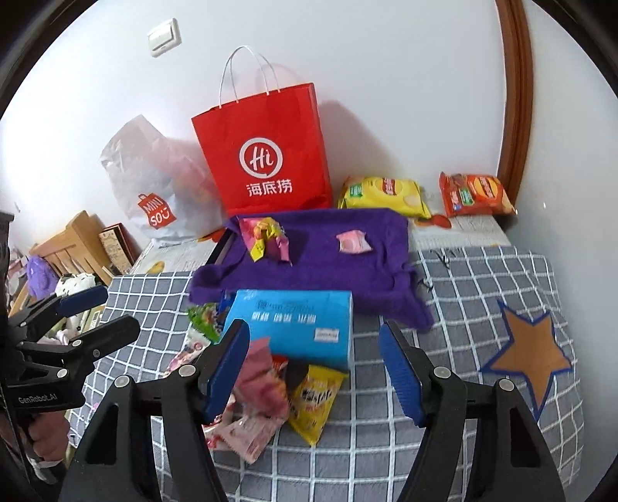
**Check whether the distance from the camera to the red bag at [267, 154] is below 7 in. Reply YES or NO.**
NO.

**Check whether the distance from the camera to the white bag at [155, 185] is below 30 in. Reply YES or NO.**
YES.

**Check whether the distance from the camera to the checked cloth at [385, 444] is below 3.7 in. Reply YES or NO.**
NO.

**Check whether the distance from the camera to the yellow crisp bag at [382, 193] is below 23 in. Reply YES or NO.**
YES.

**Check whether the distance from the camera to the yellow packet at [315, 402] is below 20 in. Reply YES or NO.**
YES.

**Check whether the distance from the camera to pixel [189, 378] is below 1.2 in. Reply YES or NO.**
NO.

